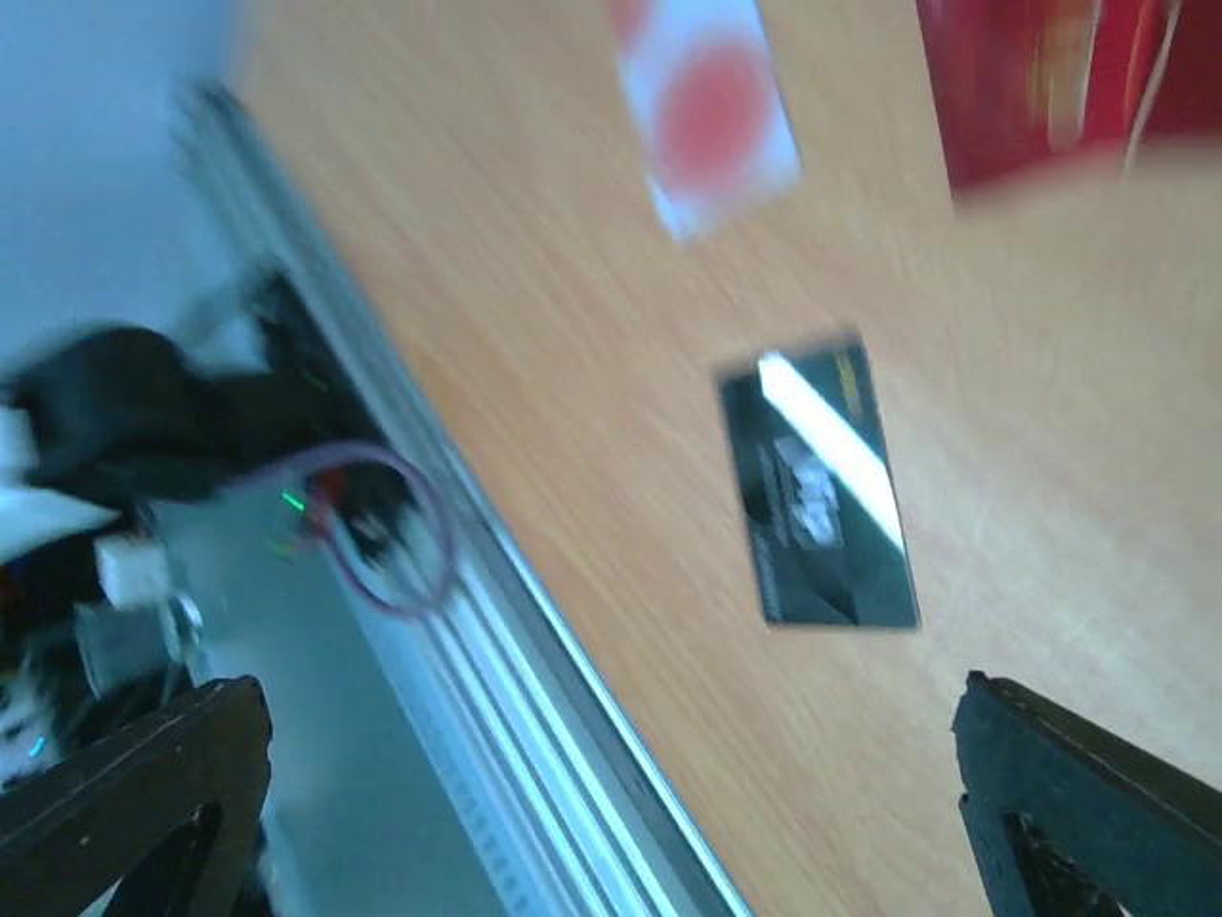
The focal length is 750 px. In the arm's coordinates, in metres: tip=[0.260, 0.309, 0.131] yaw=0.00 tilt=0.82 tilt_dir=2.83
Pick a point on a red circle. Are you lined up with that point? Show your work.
Red circle: pixel (715, 113)
Going straight down, the gripper lands at: (994, 508)
Offset right in the picture ≈ -0.092 m
Offset up in the picture ≈ 0.105 m
Picture right, in the arm's axes = (cos(yaw), sin(yaw)) = (cos(0.00), sin(0.00)) = (1.000, 0.000)
Picture up, in the arm's axes = (-sin(yaw), cos(yaw)) = (0.000, 1.000)
Move = offset right · picture right + offset up · picture up = -0.092 · (1.000, 0.000) + 0.105 · (0.000, 1.000) = (-0.092, 0.105) m
New position = tip + move = (0.260, 0.309) + (-0.092, 0.105) = (0.168, 0.414) m
Length of the move = √((-0.092)² + 0.105²) = 0.140 m
Lined up (within 0.02 m)? 0.140 ≥ 0.02, so no
